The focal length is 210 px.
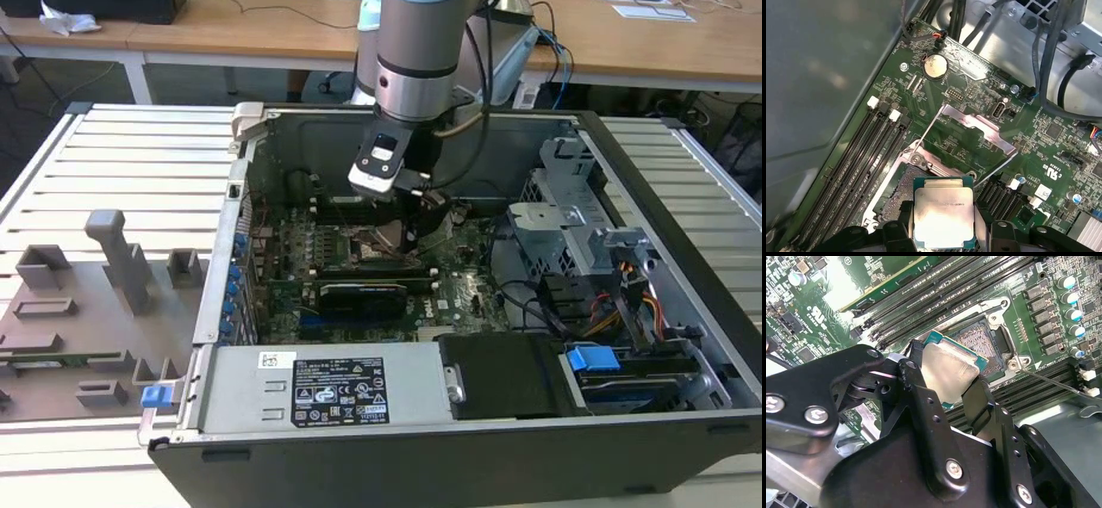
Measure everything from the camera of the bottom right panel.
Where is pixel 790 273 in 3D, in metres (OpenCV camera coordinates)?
(-0.100, -0.076, 0.146)

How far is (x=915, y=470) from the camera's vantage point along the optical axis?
2.48 inches

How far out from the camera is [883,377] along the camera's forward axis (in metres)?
0.102

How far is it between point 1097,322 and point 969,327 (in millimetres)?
105

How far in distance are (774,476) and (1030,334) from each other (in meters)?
0.184

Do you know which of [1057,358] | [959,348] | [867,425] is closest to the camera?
[959,348]

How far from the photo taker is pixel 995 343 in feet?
0.570

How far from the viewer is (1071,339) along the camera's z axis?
0.578 ft

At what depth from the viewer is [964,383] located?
0.488 ft

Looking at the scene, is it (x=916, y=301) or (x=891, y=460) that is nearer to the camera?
(x=891, y=460)

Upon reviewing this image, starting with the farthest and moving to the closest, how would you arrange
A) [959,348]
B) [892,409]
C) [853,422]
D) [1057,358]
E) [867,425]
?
[853,422], [1057,358], [867,425], [959,348], [892,409]

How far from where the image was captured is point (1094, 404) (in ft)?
0.622

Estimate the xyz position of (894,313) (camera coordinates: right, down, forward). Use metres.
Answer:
(-0.030, -0.053, 0.164)

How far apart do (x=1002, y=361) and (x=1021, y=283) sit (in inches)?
2.47

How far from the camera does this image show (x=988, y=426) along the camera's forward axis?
0.111 m

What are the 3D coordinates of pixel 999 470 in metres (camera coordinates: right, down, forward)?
(0.025, 0.033, 0.077)

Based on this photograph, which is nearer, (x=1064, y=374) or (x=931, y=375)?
(x=931, y=375)

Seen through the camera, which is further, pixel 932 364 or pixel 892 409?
pixel 932 364

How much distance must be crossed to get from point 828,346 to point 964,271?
128mm

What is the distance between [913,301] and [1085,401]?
0.603ft

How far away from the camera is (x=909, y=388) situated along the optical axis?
91mm

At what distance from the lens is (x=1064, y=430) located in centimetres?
18.9
